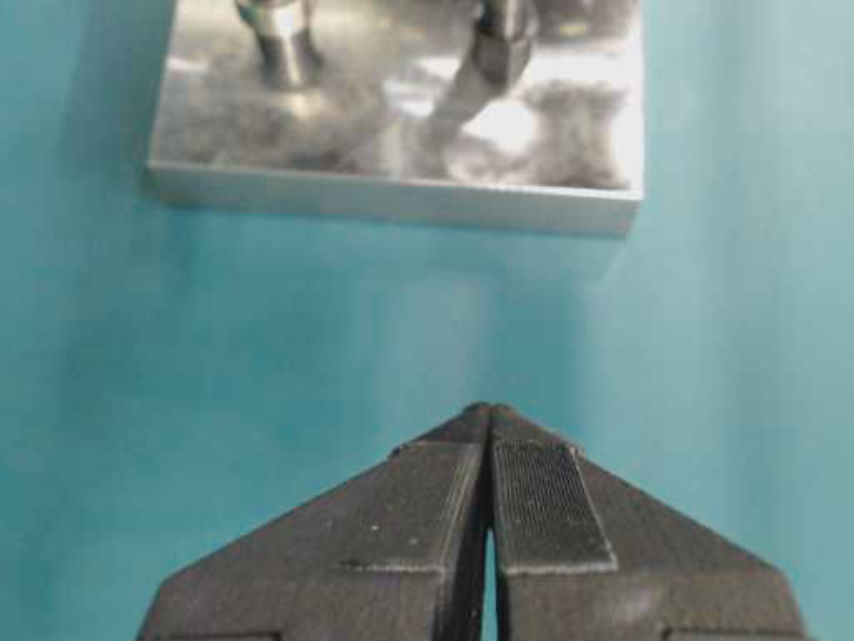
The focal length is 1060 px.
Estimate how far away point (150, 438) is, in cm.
30.3
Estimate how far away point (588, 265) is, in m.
0.331
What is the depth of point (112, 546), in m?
0.292
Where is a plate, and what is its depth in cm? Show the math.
Pixel: (400, 159)
Edges: (157, 117), (643, 117)
Apparent size = 643 − 157 = 486 px
Actual size ≈ 14.9 cm
Distance = focal length × actual size / apparent size = 1060 × 14.9 / 486 = 32.5 cm
